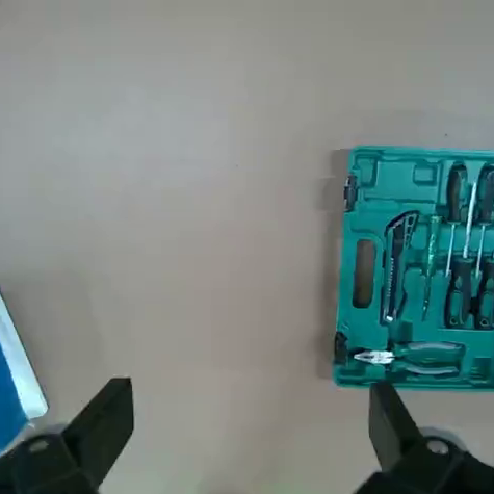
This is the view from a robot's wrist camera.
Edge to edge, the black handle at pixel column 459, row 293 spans 3.5 cm.
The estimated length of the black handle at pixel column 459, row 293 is 10.4 cm.
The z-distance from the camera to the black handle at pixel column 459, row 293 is 58.3 cm.
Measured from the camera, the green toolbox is 57.3 cm away.
